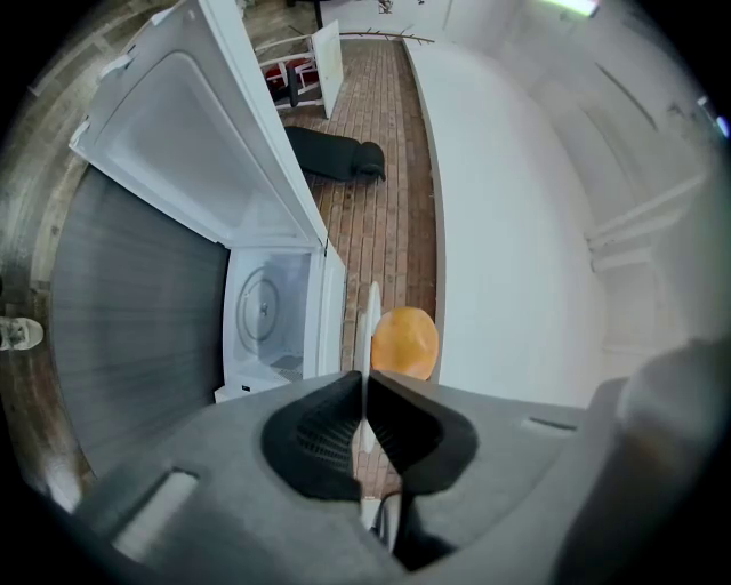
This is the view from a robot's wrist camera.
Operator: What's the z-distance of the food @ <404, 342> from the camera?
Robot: ~5 inches
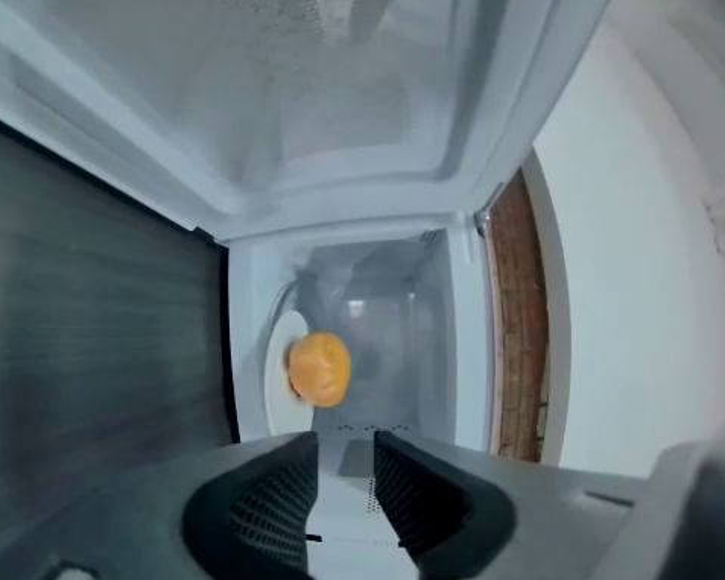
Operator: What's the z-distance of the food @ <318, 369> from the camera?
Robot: ~8 inches
